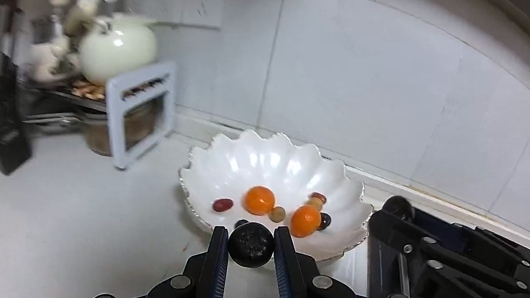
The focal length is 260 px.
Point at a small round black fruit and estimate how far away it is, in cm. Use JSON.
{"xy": [252, 245], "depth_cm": 11.3}
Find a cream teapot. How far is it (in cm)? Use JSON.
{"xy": [120, 51], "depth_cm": 36.4}
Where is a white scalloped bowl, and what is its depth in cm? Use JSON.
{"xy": [275, 164], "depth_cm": 47.1}
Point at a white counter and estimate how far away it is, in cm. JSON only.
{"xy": [44, 239], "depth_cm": 26.9}
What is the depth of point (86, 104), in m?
0.36
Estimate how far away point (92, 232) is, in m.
0.30
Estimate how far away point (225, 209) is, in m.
0.38
